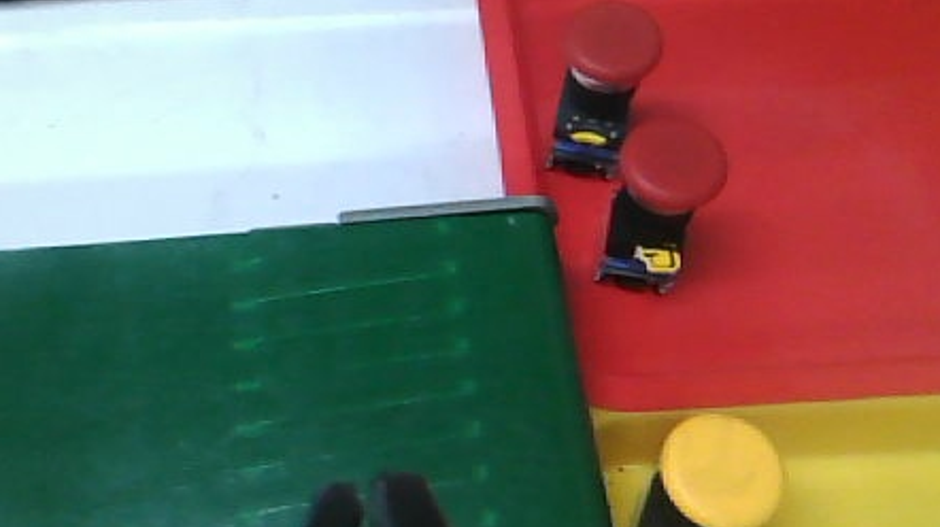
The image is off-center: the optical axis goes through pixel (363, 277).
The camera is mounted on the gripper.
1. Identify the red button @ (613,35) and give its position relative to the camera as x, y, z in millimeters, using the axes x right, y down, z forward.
(95, -92, 400)
